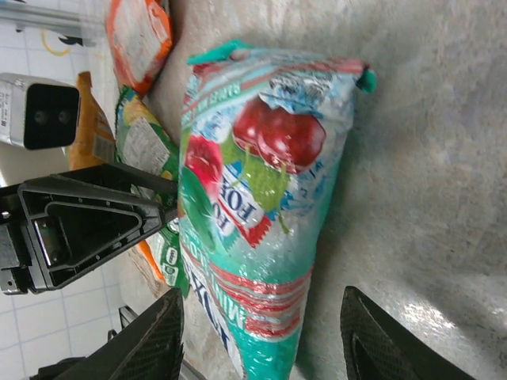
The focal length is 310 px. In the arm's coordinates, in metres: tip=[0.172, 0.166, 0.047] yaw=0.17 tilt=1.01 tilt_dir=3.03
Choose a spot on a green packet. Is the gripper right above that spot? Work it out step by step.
Green packet: pixel (145, 146)
Spot straight below the gripper: (311, 285)
Offset right in the image ≈ -0.192 m
Offset up in the image ≈ 0.037 m
Image right, in the arm's axes = (cos(yaw), sin(yaw)) = (cos(0.17), sin(0.17)) = (0.986, 0.169)
Image up, in the arm's axes = (-sin(yaw), cos(yaw)) = (-0.169, 0.986)
Move = offset right × image right + offset up × image up = -0.192 × (0.986, 0.169) + 0.037 × (-0.169, 0.986) = (-0.196, 0.004) m
Goal = tip + move = (0.172, 0.166) + (-0.196, 0.004) = (-0.024, 0.170) m
Length of the move = √((-0.196)² + 0.004²) = 0.196 m
Lined up (within 0.02 m)? 0.196 ≥ 0.02, so no
